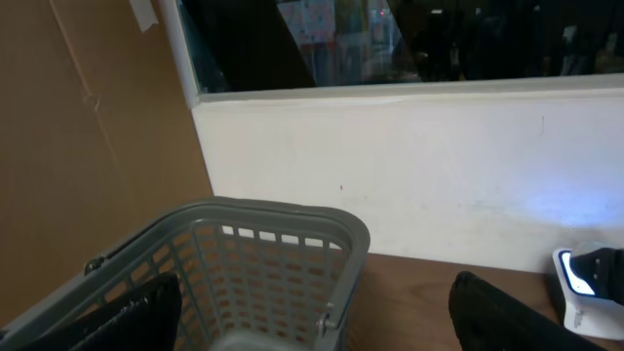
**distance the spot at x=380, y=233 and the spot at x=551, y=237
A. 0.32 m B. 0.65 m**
A. 0.32 m

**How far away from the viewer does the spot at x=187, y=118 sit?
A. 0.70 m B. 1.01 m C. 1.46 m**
A. 0.70 m

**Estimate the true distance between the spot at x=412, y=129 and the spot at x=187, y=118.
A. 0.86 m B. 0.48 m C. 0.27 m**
B. 0.48 m

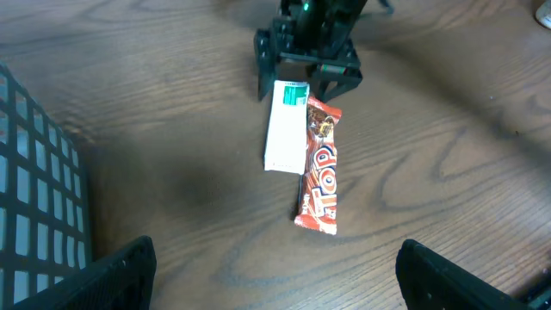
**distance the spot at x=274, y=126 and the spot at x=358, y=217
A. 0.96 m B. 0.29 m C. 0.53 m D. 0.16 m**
D. 0.16 m

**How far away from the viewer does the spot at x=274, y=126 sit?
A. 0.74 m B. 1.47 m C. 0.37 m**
C. 0.37 m

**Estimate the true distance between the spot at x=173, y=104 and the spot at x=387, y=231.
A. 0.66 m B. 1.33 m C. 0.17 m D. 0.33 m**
D. 0.33 m

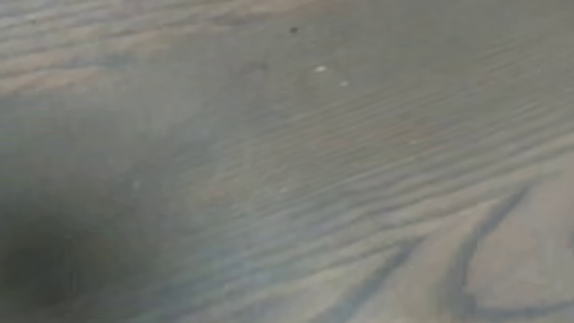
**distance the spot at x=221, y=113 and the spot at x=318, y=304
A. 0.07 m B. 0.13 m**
B. 0.13 m

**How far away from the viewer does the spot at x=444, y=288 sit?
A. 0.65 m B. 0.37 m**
B. 0.37 m

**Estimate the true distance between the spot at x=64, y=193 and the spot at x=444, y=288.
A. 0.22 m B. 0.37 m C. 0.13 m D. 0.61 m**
A. 0.22 m

